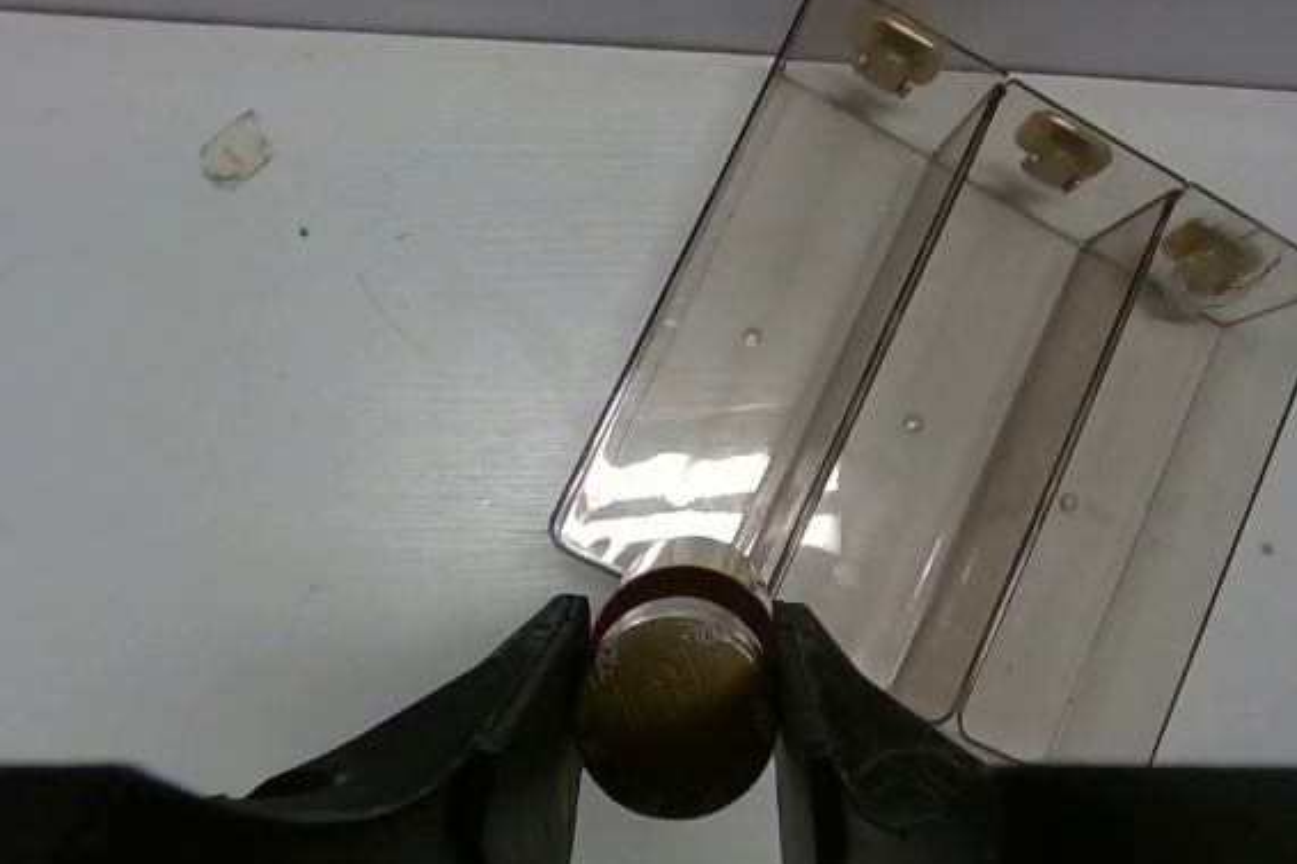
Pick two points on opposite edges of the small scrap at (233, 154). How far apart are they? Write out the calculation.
Actual size ≈ 2.9 cm
Endpoints: (203, 176), (265, 132)
Size in the image = √((265 - 203)² + (176 - 132)²) = 76 px
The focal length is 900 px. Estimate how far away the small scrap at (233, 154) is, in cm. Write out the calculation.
Depth = focal length × actual size / size in the image = 900 × 2.9 / 76 = 34.3 cm
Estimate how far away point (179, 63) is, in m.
0.344
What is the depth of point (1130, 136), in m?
0.408
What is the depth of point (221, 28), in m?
0.347
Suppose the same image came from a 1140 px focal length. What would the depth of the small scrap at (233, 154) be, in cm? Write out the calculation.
Depth = focal length × actual size / size in the image = 1140 × 2.9 / 76 = 43.5 cm
